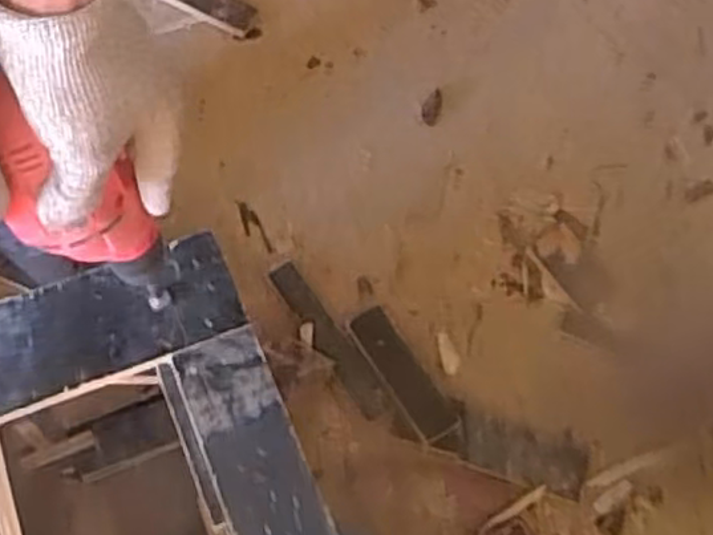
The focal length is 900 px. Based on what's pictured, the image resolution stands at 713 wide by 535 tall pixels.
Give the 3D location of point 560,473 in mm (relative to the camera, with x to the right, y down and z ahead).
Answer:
(222, 225, 1067)

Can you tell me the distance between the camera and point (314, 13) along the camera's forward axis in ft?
4.133

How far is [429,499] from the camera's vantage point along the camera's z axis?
1041mm

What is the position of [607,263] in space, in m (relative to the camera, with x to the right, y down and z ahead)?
(0.310, -0.009, 1.182)

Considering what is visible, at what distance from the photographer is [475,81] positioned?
1.258m

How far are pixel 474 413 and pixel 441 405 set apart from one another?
41 mm

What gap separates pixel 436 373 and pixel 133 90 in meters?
0.745

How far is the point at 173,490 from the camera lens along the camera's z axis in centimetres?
100.3

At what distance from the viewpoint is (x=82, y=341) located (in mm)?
626

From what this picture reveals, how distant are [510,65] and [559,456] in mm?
536

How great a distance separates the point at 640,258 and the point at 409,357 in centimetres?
33.6

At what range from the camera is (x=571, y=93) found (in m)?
1.275

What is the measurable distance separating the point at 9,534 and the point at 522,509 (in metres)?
0.592

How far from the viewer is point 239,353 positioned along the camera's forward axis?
25.21 inches

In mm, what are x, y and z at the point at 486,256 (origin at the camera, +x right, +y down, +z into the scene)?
(160, -17, 1164)

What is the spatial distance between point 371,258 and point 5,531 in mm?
595

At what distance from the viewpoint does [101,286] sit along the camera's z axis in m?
0.641

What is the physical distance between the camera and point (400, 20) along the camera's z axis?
4.189 ft
